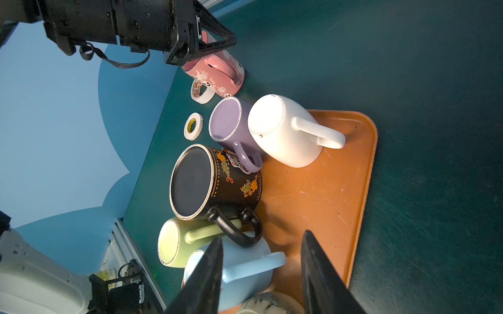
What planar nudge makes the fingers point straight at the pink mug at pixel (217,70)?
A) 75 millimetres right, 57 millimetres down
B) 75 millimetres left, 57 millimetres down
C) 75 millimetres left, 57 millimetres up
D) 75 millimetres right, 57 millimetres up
C
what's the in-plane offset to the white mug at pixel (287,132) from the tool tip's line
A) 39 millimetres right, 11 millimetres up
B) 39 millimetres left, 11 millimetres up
A
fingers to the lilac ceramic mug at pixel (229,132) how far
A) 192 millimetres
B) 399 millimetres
A
